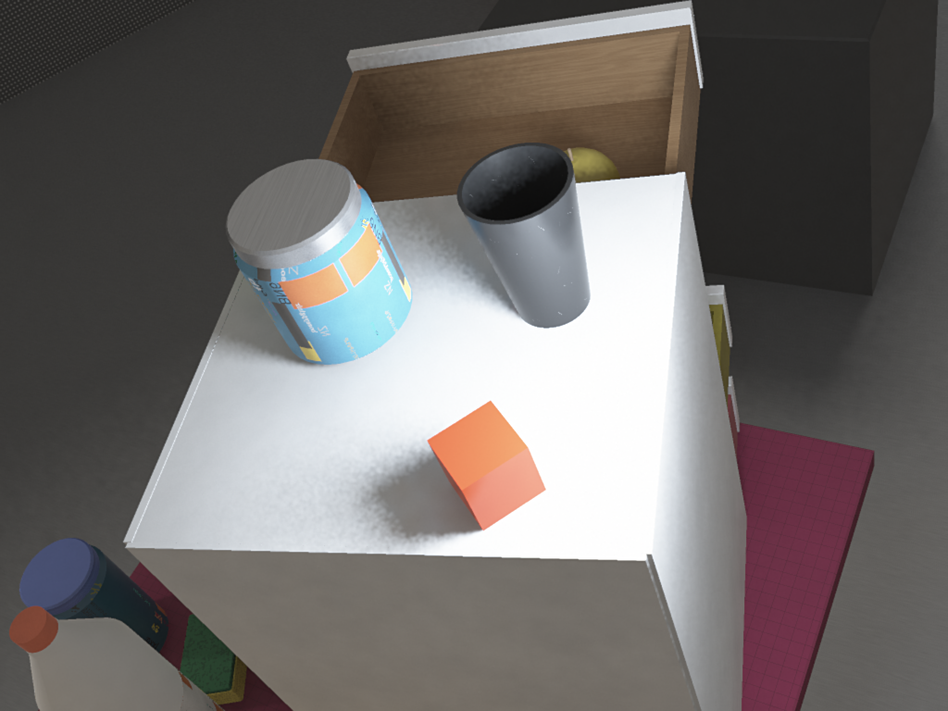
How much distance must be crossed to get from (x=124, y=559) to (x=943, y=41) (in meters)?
2.30

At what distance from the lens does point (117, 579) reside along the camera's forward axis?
1053 mm

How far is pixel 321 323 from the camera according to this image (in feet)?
2.12

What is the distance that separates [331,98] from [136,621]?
2.42 meters

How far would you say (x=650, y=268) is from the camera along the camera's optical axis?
661mm

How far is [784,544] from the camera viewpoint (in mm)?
997

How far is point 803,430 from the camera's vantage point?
80.41 inches

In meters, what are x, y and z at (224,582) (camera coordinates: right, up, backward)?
(-0.152, -0.138, -0.650)

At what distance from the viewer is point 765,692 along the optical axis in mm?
916

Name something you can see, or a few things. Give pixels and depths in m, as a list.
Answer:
- jar (319,261): 0.618 m

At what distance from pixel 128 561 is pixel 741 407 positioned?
1.34 meters

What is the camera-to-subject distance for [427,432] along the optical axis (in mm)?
627

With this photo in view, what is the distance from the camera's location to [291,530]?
609 millimetres

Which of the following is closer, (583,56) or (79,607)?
(583,56)

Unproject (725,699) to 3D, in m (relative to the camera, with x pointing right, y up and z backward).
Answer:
(0.190, -0.259, -0.805)

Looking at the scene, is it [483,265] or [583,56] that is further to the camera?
[583,56]

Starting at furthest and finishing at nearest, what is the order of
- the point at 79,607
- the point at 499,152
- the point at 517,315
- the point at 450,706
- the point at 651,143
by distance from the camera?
the point at 79,607, the point at 651,143, the point at 450,706, the point at 517,315, the point at 499,152

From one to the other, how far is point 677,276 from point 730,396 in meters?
0.41
